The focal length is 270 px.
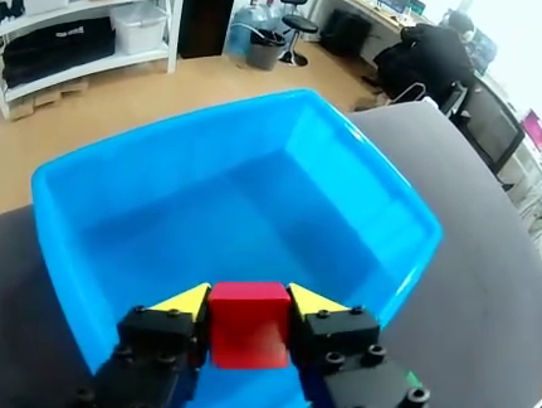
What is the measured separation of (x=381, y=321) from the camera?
4.59 inches

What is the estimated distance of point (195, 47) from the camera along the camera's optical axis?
1.525 metres

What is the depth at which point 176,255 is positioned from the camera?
173mm

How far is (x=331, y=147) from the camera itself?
22.3 cm

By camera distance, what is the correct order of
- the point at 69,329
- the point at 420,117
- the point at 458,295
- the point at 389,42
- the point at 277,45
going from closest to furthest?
the point at 69,329 < the point at 458,295 < the point at 420,117 < the point at 277,45 < the point at 389,42

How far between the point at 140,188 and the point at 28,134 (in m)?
1.387

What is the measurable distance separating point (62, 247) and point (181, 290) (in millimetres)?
87

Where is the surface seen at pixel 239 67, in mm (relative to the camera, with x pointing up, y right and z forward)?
(957, -208, 1678)

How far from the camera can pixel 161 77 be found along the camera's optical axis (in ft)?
4.515

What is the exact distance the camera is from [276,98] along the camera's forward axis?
190 mm

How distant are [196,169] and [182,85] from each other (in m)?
1.455

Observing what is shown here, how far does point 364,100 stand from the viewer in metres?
1.986

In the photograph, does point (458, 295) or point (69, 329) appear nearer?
point (69, 329)

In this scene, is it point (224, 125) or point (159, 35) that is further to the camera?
point (159, 35)

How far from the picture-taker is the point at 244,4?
63.64 inches

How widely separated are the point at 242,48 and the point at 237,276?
1905 mm

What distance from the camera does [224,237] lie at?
19.3 cm

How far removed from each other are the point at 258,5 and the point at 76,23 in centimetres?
129.2

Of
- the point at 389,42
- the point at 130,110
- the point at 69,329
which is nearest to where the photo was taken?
the point at 69,329

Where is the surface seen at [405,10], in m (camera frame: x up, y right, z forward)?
(1.817, 1.364, 1.809)

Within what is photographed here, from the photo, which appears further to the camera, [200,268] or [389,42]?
[389,42]

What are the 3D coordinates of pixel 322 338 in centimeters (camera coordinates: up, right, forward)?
(-4.0, 1.6, 7.1)

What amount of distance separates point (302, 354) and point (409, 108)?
0.528 metres
